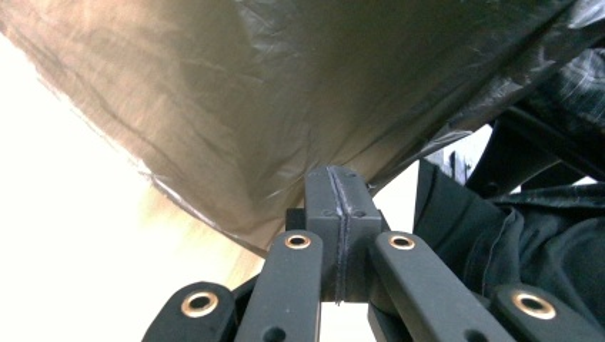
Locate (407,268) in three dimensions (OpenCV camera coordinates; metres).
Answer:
(0.021, 0.020, 0.062)

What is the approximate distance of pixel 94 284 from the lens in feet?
0.49

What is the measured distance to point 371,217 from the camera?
81mm

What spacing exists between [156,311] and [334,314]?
0.10 m

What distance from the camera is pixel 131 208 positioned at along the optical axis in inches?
6.96

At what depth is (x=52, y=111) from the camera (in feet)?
0.65

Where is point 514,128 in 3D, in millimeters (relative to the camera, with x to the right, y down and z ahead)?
(296, -59, 431)

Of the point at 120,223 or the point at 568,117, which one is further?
the point at 568,117

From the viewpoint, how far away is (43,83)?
20.9 centimetres

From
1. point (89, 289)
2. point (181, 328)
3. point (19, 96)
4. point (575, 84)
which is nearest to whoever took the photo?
point (181, 328)

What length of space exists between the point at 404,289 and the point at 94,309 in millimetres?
149

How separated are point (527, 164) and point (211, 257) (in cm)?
47.6

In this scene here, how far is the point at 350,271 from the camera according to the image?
0.269 ft

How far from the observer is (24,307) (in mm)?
135

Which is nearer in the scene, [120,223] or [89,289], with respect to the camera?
[89,289]

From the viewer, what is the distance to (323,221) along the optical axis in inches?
3.17

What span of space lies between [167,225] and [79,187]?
2.12 inches
